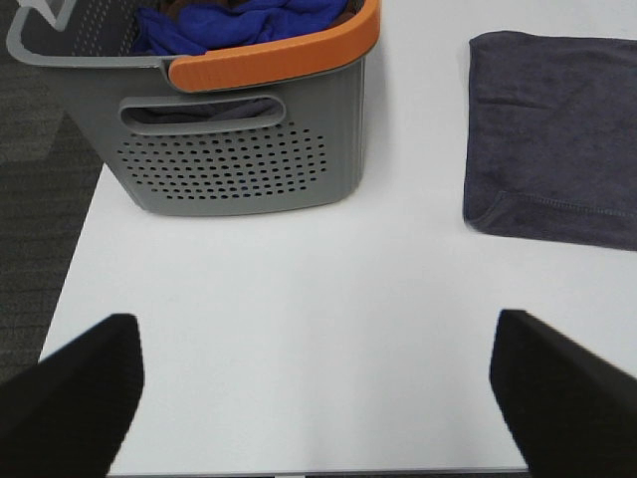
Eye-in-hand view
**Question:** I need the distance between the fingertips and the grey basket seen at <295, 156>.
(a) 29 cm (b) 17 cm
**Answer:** (a)

